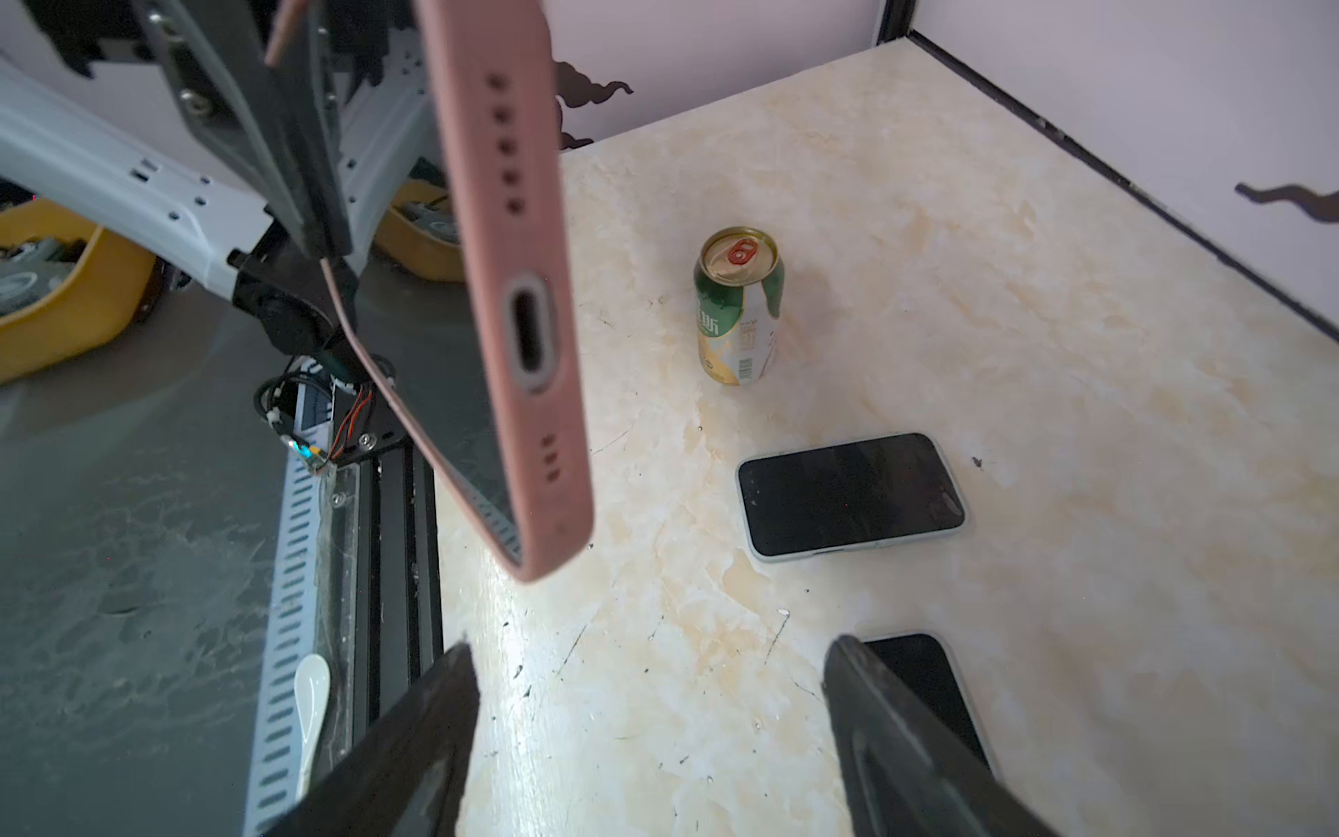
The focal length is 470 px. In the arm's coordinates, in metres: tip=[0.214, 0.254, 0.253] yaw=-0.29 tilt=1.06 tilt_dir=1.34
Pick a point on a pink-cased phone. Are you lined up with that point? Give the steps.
Pink-cased phone: at (504, 231)
Going straight down, the gripper lands at: (687, 710)
Offset right in the image ≈ -0.004 m
Offset up in the image ≈ 0.025 m
Image right, in the arm's axes = (cos(yaw), sin(yaw)) = (cos(-0.29), sin(-0.29)) = (0.958, -0.286)
Image up, in the arm's axes = (-sin(yaw), cos(yaw)) = (0.286, 0.958)
Move = offset right × image right + offset up × image up = -0.004 × (0.958, -0.286) + 0.025 × (0.286, 0.958) = (0.003, 0.025) m
Goal = tip + move = (0.214, 0.254) + (0.003, 0.025) = (0.217, 0.279) m
Length of the move = √(0.003² + 0.025²) = 0.025 m
Lined up (within 0.02 m)? 0.025 ≥ 0.02, so no
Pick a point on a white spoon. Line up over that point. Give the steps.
White spoon: at (314, 672)
Going straight down, the gripper lands at: (687, 710)
Offset right in the image ≈ -0.255 m
Offset up in the image ≈ 0.024 m
Image right, in the arm's axes = (cos(yaw), sin(yaw)) = (cos(-0.29), sin(-0.29)) = (0.958, -0.286)
Image up, in the arm's axes = (-sin(yaw), cos(yaw)) = (0.286, 0.958)
Move = offset right × image right + offset up × image up = -0.255 × (0.958, -0.286) + 0.024 × (0.286, 0.958) = (-0.237, 0.096) m
Goal = tip + move = (0.214, 0.254) + (-0.237, 0.096) = (-0.023, 0.350) m
Length of the move = √((-0.237)² + 0.096²) = 0.256 m
Already lined up (within 0.02 m)? 0.256 ≥ 0.02, so no
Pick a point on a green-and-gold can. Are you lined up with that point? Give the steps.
Green-and-gold can: at (741, 271)
Going straight down, the gripper lands at: (687, 710)
Offset right in the image ≈ 0.053 m
Offset up in the image ≈ 0.234 m
Image right, in the arm's axes = (cos(yaw), sin(yaw)) = (cos(-0.29), sin(-0.29)) = (0.958, -0.286)
Image up, in the arm's axes = (-sin(yaw), cos(yaw)) = (0.286, 0.958)
Move = offset right × image right + offset up × image up = 0.053 × (0.958, -0.286) + 0.234 × (0.286, 0.958) = (0.118, 0.209) m
Goal = tip + move = (0.214, 0.254) + (0.118, 0.209) = (0.332, 0.463) m
Length of the move = √(0.118² + 0.209²) = 0.240 m
Lined up (within 0.02 m)? 0.240 ≥ 0.02, so no
